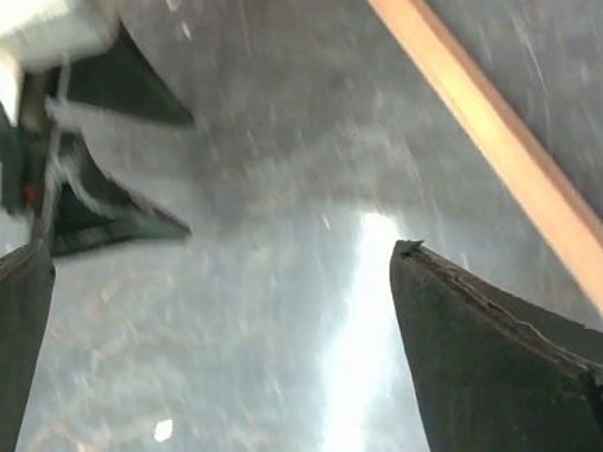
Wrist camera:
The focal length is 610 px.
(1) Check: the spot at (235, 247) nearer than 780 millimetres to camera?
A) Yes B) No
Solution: A
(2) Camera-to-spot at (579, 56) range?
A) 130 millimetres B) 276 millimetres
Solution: B
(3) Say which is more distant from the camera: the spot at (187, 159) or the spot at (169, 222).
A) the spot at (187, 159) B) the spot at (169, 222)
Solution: A
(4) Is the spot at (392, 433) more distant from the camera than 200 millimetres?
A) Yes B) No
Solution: A
